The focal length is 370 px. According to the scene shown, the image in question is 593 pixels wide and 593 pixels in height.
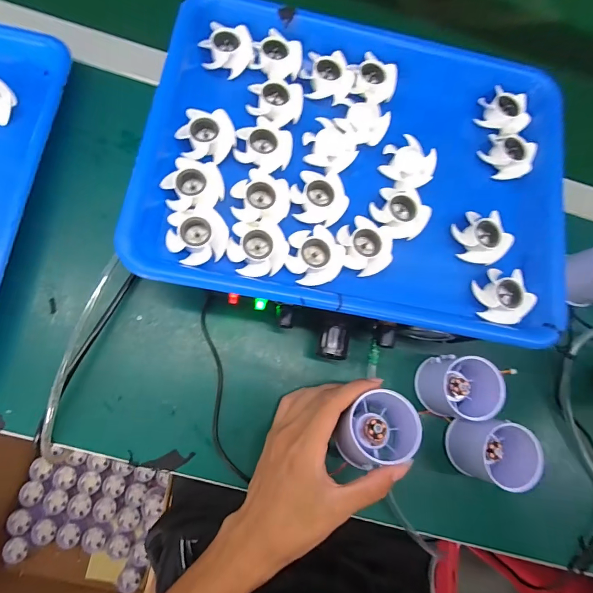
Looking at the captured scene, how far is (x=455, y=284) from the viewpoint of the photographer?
11.94 inches

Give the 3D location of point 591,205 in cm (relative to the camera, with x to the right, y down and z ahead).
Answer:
(40.3, -12.5, 51.7)

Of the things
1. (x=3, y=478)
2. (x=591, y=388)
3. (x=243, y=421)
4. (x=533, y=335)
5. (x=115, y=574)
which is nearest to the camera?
(x=533, y=335)

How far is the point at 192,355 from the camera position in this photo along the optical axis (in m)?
0.324

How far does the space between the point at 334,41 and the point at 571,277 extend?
327 mm

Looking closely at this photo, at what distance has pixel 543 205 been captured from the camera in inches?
12.14

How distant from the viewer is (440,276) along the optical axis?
30.5cm

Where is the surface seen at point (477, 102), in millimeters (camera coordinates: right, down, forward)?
(165, -179, 343)

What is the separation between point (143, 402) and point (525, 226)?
1.168 feet

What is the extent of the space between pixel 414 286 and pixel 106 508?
0.938 meters

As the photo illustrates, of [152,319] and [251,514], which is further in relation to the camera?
[152,319]

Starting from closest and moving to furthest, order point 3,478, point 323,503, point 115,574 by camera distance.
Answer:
point 323,503
point 3,478
point 115,574

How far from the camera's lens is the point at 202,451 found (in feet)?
1.012

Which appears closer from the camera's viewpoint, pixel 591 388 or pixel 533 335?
pixel 533 335

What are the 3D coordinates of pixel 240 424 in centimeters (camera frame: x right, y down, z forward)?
(-5.0, 11.1, 31.7)

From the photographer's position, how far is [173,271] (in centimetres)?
26.8

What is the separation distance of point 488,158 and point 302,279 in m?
0.200

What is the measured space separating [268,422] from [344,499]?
0.090 meters

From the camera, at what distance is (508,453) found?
1.068 feet

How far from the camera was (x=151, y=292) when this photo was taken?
32.9 centimetres

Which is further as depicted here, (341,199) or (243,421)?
(243,421)

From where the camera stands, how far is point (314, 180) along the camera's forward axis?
284mm

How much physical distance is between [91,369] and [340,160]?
10.82 inches
